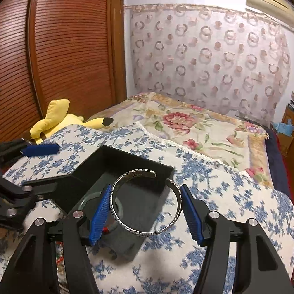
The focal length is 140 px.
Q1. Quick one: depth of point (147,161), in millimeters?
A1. About 200 mm.

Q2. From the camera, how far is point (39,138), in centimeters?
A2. 50.5 cm, roughly.

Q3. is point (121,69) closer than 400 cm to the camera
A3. Yes.

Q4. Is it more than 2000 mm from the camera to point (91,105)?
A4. No.

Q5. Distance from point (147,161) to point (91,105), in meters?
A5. Close to 1.045 m.

